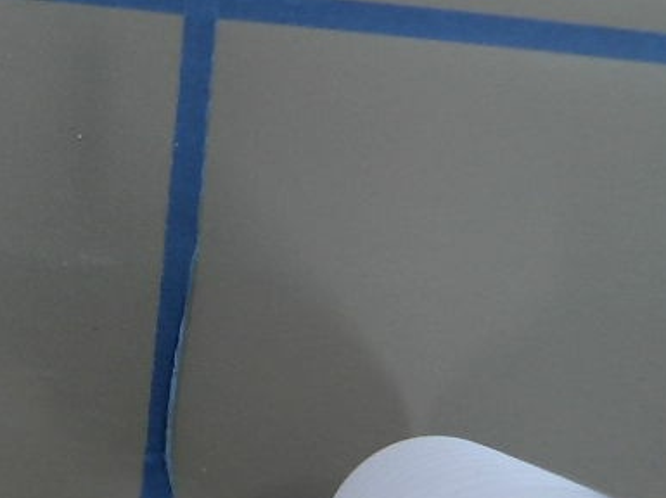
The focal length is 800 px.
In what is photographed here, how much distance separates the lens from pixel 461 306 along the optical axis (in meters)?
0.248

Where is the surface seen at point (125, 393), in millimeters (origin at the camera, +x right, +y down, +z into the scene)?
(-60, 42, 231)

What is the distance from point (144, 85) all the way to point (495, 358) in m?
0.134

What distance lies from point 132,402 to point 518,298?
12.0cm

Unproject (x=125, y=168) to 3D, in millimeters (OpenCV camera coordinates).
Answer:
(-61, -24, 232)

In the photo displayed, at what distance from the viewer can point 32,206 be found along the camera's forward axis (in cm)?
22.8

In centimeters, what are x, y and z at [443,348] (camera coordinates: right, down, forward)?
(3.3, 3.0, 24.7)

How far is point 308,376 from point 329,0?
0.372 ft

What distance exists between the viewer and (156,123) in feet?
0.768

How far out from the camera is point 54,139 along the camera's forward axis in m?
0.229

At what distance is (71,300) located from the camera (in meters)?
0.229

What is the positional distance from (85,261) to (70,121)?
41 mm

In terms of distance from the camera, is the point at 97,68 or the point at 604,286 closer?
the point at 97,68

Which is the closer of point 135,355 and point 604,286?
point 135,355

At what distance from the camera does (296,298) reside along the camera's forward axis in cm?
24.0

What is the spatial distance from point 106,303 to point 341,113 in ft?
0.295

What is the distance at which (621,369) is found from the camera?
255mm

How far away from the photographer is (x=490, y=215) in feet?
0.819

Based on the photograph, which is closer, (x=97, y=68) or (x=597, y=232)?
(x=97, y=68)

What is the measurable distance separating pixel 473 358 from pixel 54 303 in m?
0.125

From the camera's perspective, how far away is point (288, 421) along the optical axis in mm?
239
